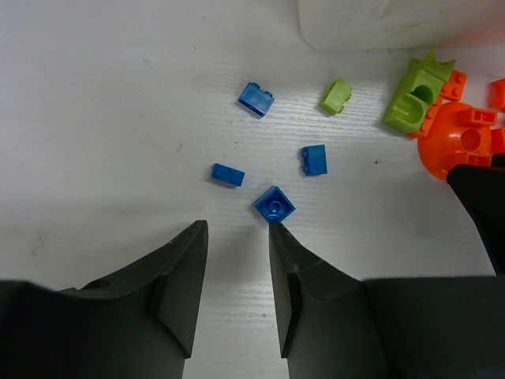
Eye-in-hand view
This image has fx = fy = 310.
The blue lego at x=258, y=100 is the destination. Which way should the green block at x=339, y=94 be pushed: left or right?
left
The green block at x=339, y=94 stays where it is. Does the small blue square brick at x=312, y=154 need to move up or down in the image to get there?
up
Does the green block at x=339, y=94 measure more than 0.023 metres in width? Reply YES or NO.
NO
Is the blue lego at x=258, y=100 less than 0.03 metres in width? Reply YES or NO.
YES
